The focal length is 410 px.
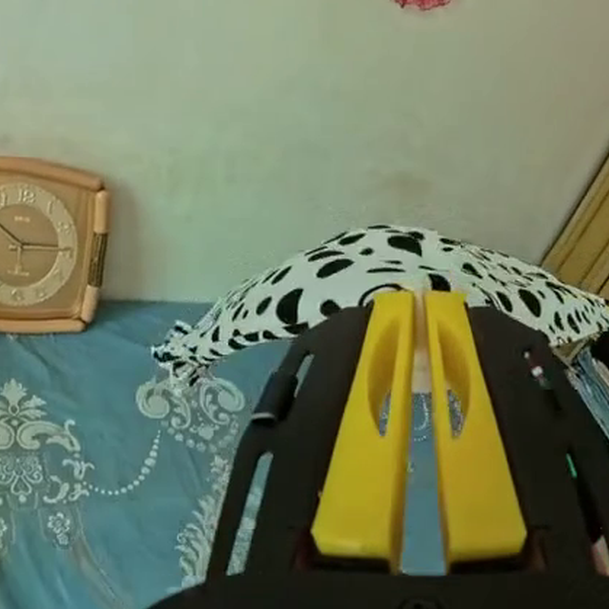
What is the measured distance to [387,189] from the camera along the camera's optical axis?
3.468 feet

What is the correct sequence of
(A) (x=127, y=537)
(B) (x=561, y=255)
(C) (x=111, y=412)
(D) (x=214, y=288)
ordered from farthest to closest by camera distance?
(B) (x=561, y=255) → (D) (x=214, y=288) → (C) (x=111, y=412) → (A) (x=127, y=537)

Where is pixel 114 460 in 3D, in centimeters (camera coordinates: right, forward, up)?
(-31.9, 61.4, -24.2)

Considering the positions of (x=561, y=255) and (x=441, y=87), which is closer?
(x=441, y=87)

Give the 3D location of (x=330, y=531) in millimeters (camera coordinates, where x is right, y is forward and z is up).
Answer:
(3, 64, -38)

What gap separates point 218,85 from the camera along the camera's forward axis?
737 millimetres

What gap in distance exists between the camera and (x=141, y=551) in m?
0.507

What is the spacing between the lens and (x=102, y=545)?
493 mm

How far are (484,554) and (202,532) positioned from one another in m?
0.620

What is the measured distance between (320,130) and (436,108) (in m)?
0.334

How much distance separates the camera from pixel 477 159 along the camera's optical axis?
1.118m

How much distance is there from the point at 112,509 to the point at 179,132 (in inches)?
25.99

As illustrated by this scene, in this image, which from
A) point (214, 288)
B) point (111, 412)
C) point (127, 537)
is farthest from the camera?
point (214, 288)

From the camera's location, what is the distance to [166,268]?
0.930 m

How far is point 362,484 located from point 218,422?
2.402ft

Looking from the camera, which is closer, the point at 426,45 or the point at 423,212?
the point at 426,45

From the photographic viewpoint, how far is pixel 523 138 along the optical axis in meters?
1.142

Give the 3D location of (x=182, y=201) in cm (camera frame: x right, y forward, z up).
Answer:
(-26.6, 85.3, 21.4)

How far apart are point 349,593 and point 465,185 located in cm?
128.8

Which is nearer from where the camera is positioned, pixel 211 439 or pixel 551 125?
pixel 211 439

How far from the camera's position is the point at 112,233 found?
32.60 inches

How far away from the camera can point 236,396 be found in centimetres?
82.5
